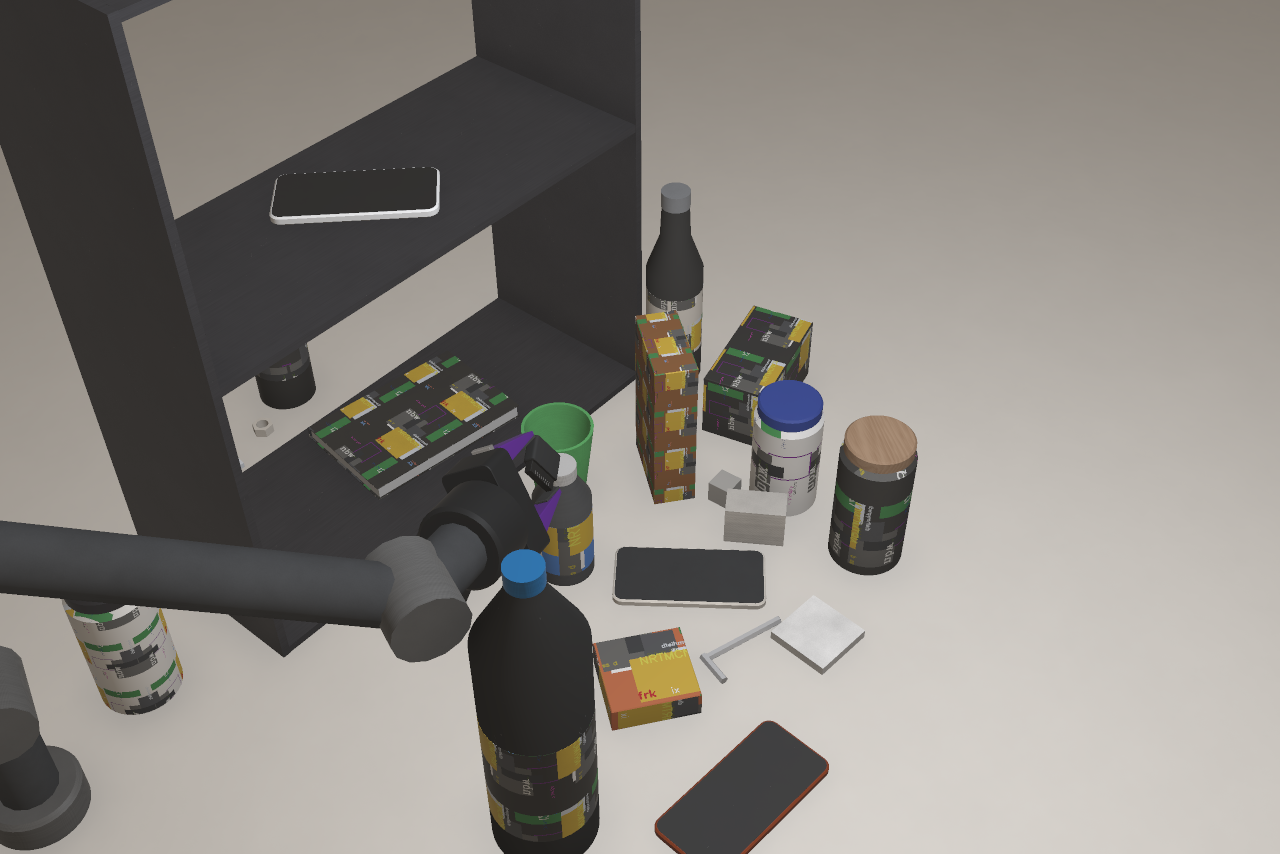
I want to know how far the bottle @ x=569, y=528 is from the camera. In feet, please. Answer in JSON.
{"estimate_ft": 4.3}
I'd like to know the distance between the block @ x=721, y=487 and the bottle @ x=569, y=528. In feet, please. Answer in JSON.
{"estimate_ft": 0.6}
Tell me if the phone @ x=355, y=195 is beyond 6 ft from the camera. Answer in JSON.
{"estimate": false}
Point x=34, y=109 is how far from the camera (feet)? Answer in JSON.
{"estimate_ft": 3.4}
Between the plug @ x=541, y=463 and point x=844, y=487, what's the distance (feet)? Answer in JSON.
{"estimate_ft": 0.9}
Report the depth value at the block @ x=721, y=487. In feet, please. Answer in JSON.
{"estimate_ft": 4.7}
